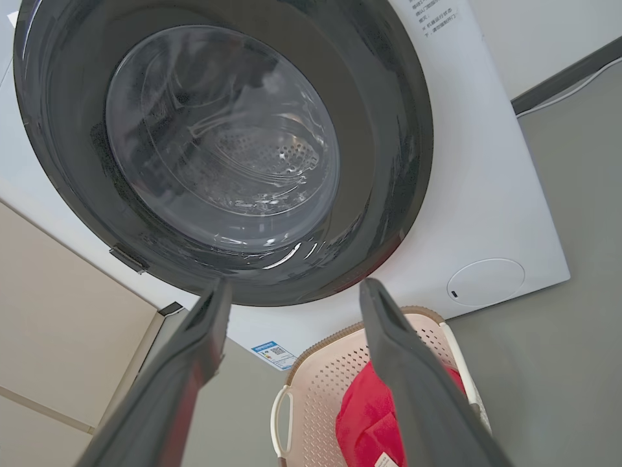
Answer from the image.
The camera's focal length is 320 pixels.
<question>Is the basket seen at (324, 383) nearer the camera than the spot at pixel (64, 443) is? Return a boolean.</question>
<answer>True</answer>
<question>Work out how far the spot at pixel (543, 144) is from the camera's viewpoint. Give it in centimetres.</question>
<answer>Roughly 79 cm</answer>
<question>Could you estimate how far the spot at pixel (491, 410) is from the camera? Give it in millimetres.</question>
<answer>Roughly 467 mm</answer>
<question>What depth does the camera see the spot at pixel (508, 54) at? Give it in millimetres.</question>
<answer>Roughly 849 mm</answer>
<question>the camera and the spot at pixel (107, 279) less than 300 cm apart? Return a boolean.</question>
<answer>True</answer>
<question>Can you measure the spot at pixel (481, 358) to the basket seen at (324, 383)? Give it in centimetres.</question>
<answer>Roughly 28 cm</answer>
